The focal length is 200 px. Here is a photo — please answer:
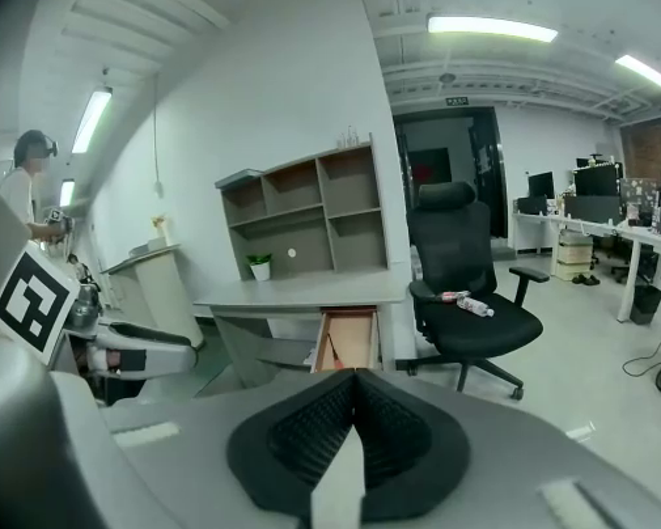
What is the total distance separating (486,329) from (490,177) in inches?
133.66

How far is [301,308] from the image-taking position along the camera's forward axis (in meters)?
0.721

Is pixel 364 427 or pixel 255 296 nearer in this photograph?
pixel 364 427

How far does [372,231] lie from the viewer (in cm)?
96.6

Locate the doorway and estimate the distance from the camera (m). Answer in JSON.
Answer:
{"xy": [446, 147], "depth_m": 3.098}

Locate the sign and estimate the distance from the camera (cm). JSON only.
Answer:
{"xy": [452, 102], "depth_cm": 195.8}

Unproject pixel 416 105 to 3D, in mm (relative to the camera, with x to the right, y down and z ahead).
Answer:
(1253, -2493, 2422)

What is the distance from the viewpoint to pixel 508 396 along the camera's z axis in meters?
0.659

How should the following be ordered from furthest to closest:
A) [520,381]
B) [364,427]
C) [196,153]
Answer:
[196,153] > [520,381] > [364,427]

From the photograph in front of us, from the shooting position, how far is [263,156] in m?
1.057

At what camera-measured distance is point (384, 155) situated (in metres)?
0.847

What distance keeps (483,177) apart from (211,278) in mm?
4261

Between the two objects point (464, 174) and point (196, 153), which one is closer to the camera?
point (196, 153)

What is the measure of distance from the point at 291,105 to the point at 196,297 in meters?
1.665

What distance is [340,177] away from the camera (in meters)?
0.942

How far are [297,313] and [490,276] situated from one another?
1088mm

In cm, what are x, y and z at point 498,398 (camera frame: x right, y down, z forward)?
(83.7, 69.6, 67.7)

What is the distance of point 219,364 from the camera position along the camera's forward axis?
3.534 feet

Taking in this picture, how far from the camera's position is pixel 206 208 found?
131.6cm
